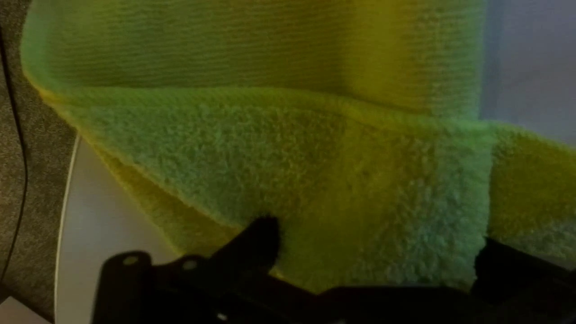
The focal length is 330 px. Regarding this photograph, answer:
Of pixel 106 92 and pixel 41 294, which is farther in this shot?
pixel 41 294

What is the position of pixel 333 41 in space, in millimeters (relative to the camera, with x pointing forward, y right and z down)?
(109, 14, -40)

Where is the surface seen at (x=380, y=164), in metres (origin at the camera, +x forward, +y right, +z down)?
(0.106, 0.029, 0.000)

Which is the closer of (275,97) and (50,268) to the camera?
(275,97)

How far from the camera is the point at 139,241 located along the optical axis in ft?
0.545

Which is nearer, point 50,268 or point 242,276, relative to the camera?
point 242,276

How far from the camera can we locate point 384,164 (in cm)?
10.6

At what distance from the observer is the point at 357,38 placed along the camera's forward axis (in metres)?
0.105

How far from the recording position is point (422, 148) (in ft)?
0.332

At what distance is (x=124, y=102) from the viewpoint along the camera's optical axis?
11.9 centimetres

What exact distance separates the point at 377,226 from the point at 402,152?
0.025 metres

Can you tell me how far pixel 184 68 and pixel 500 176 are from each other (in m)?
0.116

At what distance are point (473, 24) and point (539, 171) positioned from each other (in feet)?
0.180

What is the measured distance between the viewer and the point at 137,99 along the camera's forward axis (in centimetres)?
11.9

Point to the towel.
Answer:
(315,170)

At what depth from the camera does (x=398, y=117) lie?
104mm

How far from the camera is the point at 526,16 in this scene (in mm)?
100

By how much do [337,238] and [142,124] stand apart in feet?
0.266
